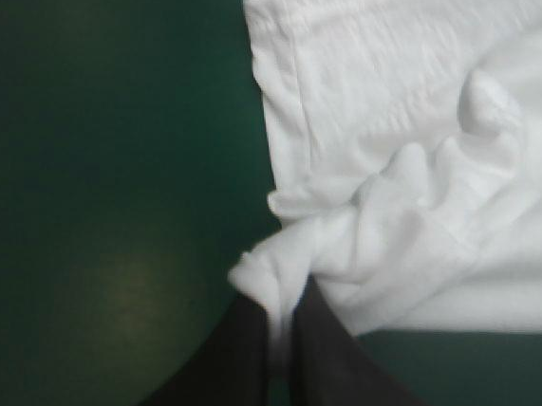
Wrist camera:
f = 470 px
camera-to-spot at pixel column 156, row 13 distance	24.7 centimetres
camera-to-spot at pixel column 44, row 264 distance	25.6 centimetres
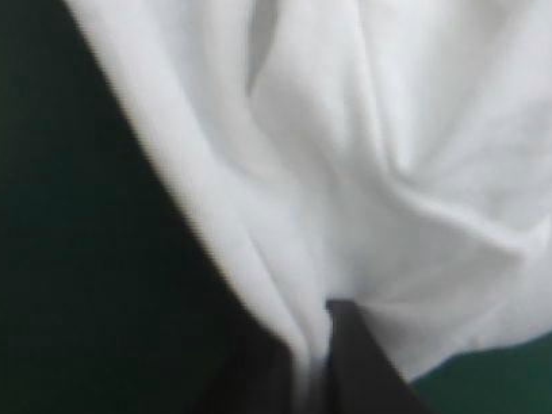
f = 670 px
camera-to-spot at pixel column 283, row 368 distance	9.3 centimetres
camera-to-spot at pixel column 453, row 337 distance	11.7 centimetres
